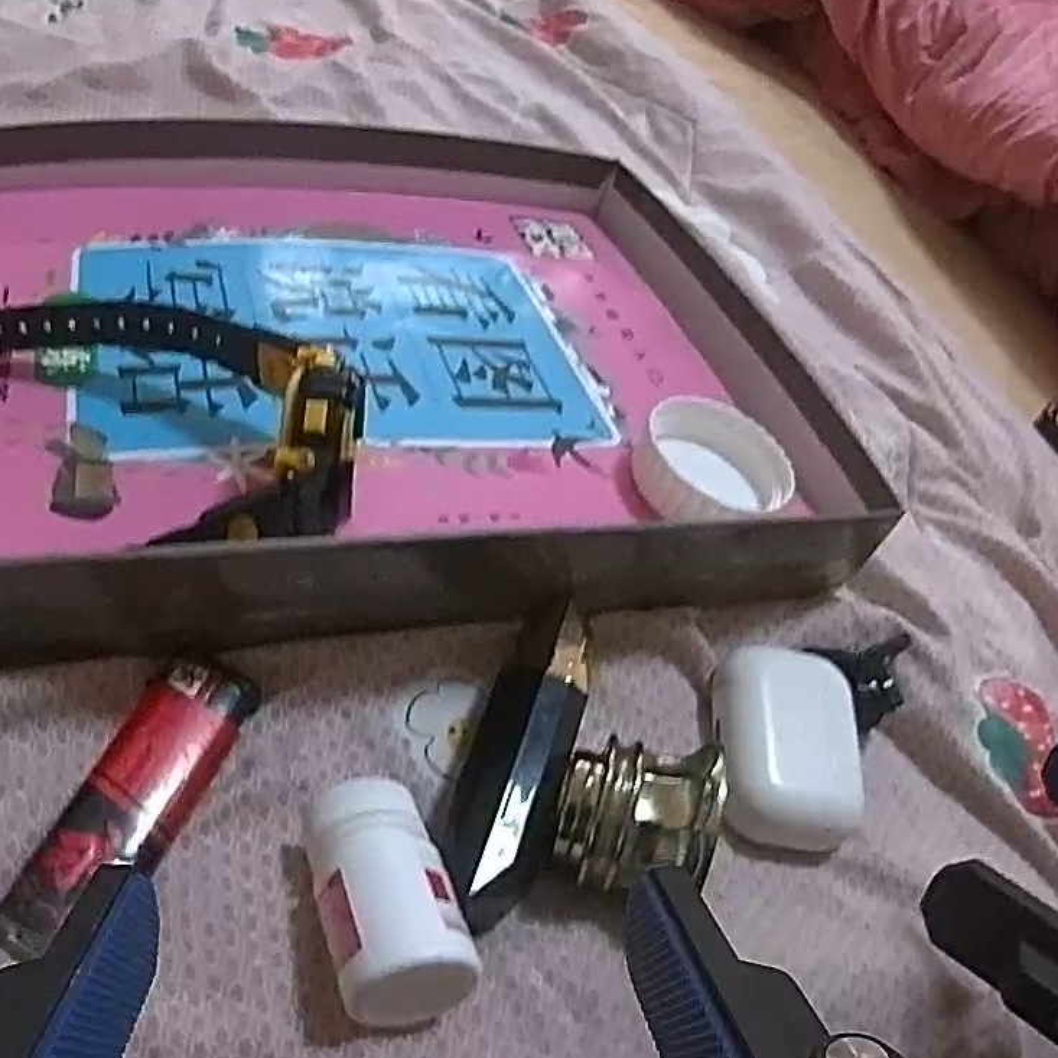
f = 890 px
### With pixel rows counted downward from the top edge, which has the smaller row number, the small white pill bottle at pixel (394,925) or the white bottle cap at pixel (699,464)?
The white bottle cap.

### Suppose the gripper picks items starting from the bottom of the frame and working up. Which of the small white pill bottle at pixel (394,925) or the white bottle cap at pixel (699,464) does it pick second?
The white bottle cap.

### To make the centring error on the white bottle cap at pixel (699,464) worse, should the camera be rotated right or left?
Left.

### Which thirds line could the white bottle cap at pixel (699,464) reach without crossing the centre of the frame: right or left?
Right.

